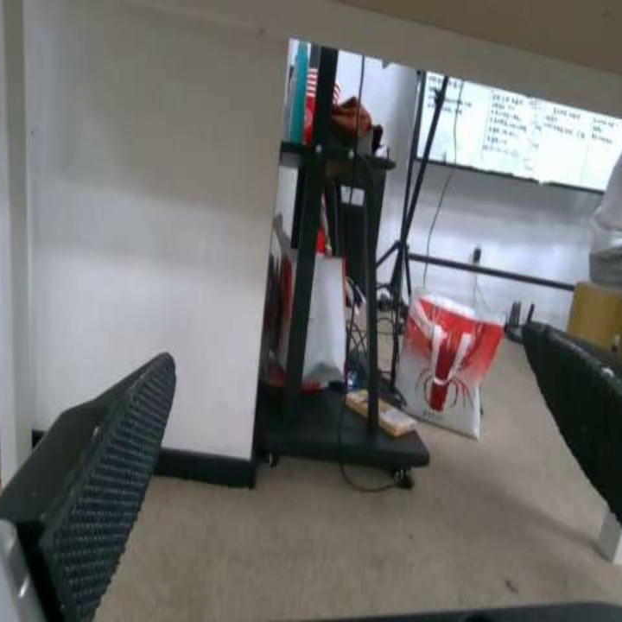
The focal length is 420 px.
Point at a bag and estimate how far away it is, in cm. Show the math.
Pixel: (450, 339)
Edge pixels: (402, 354), (486, 373)
Size in the image = √((486 − 402)² + (373 − 354)²) = 86 px
Physical size ≈ 26.0 cm
Depth = focal length × physical size / size in the image = 420 × 26.0 / 86 = 127.0 cm
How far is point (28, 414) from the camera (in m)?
0.770
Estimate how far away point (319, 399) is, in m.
1.144
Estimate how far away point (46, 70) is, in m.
0.724
